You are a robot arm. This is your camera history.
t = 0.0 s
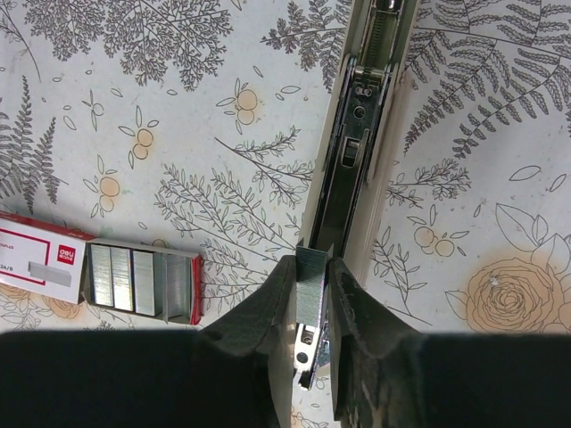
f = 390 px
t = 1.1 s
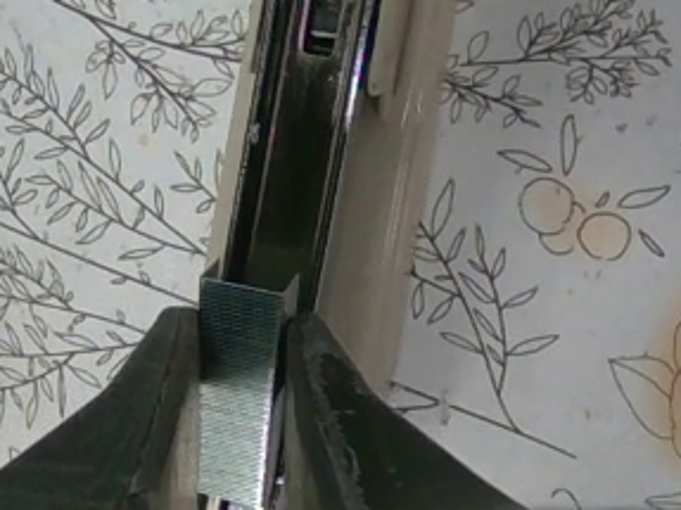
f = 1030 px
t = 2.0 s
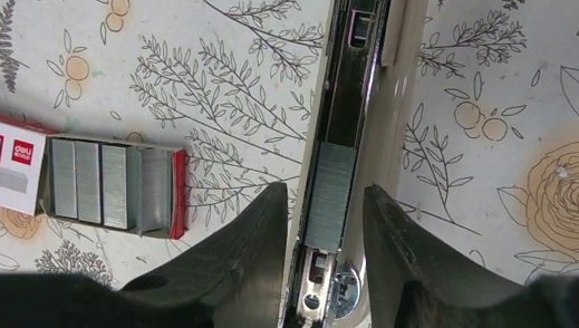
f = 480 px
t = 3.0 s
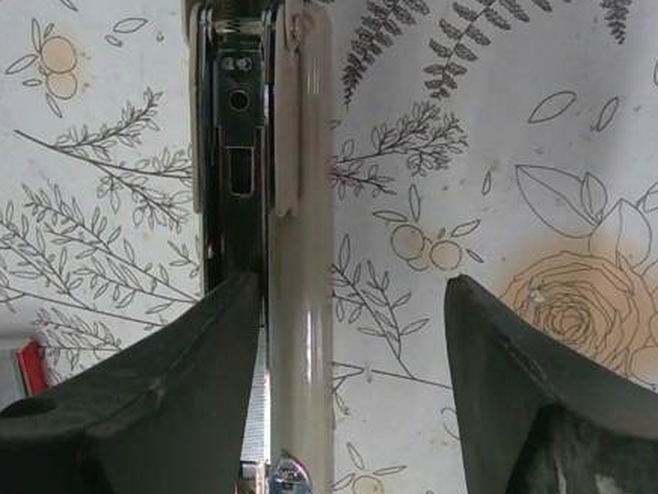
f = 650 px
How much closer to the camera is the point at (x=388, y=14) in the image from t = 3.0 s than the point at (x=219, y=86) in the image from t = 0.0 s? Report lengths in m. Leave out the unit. 0.034
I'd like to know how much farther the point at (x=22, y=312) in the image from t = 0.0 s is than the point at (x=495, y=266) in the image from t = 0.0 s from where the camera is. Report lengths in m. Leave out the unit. 0.095
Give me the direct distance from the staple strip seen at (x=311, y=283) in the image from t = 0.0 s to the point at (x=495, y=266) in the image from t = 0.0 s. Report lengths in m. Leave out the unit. 0.086
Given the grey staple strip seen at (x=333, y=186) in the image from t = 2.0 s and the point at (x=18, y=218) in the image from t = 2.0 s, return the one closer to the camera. grey staple strip seen at (x=333, y=186) in the image from t = 2.0 s
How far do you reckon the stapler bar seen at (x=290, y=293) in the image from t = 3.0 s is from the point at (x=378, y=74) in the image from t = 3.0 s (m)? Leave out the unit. 0.059
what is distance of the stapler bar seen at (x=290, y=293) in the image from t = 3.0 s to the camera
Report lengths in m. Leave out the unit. 0.163
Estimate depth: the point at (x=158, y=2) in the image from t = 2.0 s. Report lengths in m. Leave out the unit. 0.200
